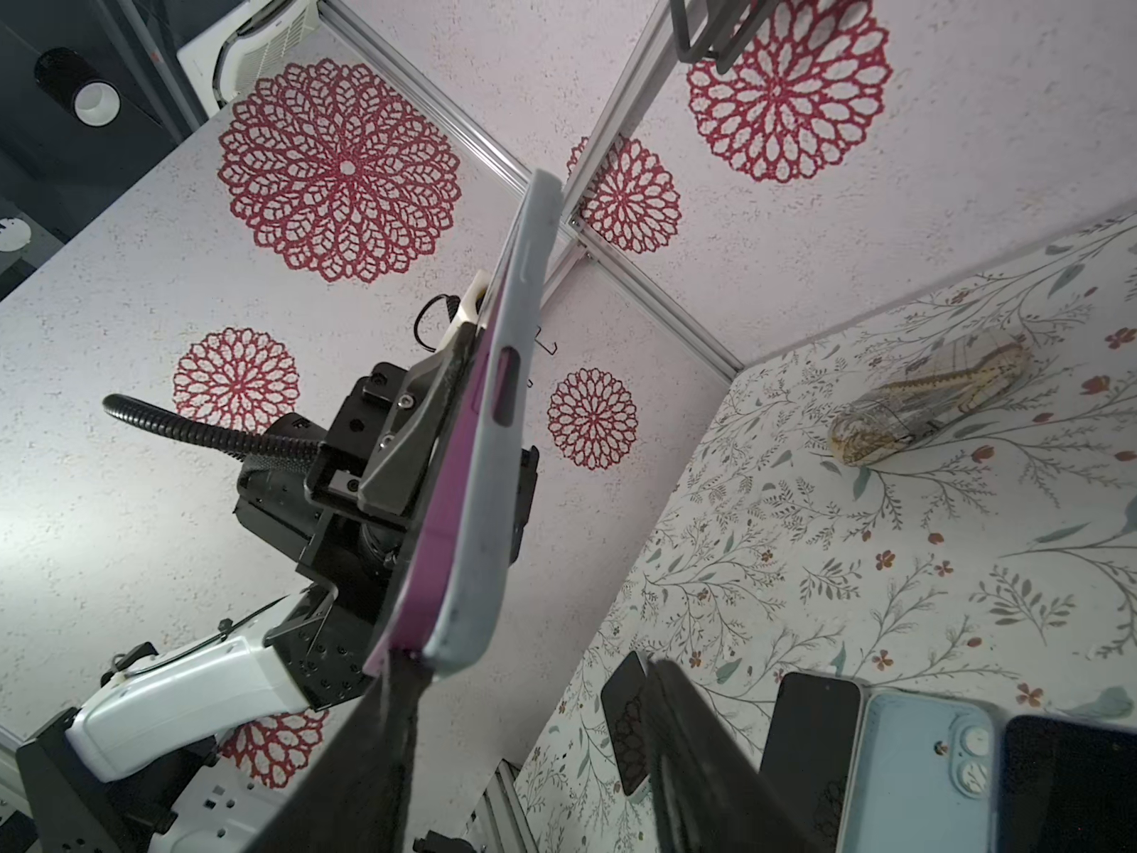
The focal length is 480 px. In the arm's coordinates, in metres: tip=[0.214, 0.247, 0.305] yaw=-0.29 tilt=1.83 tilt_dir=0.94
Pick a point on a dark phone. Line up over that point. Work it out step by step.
Dark phone: at (810, 741)
Spot straight below the gripper: below the image
Error right in the image ≈ -0.018 m
Error up in the image ≈ 0.234 m
Image right, in the arm's axes = (cos(yaw), sin(yaw)) = (cos(-0.29), sin(-0.29)) = (0.958, -0.286)
Image up, in the arm's axes = (-sin(yaw), cos(yaw)) = (0.286, 0.958)
Move = error right × image right + error up × image up = -0.018 × (0.958, -0.286) + 0.234 × (0.286, 0.958) = (0.050, 0.229) m
New position = tip + move = (0.214, 0.247) + (0.050, 0.229) = (0.264, 0.476) m
Length of the move = √(0.050² + 0.229²) = 0.234 m
Lined up to begin with (within 0.02 m)? 0.234 ≥ 0.02, so no
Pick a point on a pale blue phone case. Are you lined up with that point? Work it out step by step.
Pale blue phone case: at (919, 804)
Spot straight below the gripper: below the image
Error right in the image ≈ 0.007 m
Error up in the image ≈ 0.165 m
Image right, in the arm's axes = (cos(yaw), sin(yaw)) = (cos(-0.29), sin(-0.29)) = (0.958, -0.286)
Image up, in the arm's axes = (-sin(yaw), cos(yaw)) = (0.286, 0.958)
Move = error right × image right + error up × image up = 0.007 × (0.958, -0.286) + 0.165 × (0.286, 0.958) = (0.054, 0.156) m
New position = tip + move = (0.214, 0.247) + (0.054, 0.156) = (0.268, 0.403) m
Length of the move = √(0.054² + 0.156²) = 0.165 m
Lined up (within 0.02 m)? 0.165 ≥ 0.02, so no
